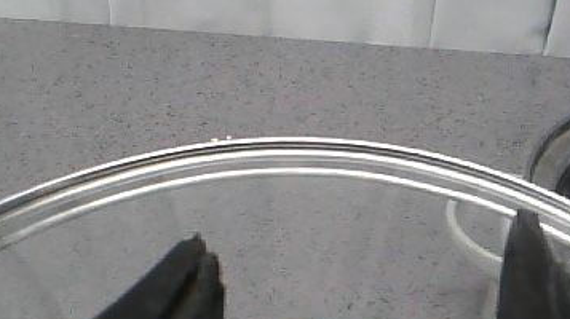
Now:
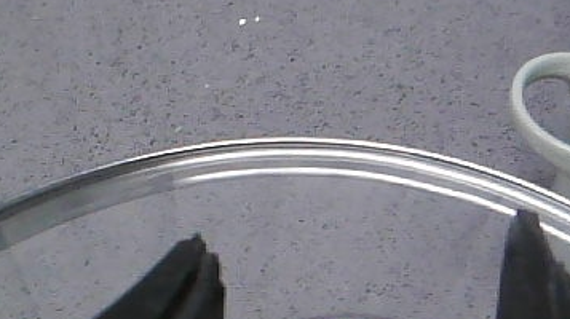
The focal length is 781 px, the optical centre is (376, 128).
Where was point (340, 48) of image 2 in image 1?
hidden
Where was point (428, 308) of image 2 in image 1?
out of view
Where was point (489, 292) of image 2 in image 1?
out of view
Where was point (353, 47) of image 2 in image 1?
hidden
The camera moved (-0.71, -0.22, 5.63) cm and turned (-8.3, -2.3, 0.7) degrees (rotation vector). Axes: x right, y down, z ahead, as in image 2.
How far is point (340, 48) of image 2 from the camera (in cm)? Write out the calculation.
Match in image 1: hidden, so can't triangulate
Depth by eye ≈ 55.7 cm
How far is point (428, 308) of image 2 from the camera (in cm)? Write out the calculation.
Match in image 1: out of view, so can't triangulate
Depth by eye ≈ 39.2 cm
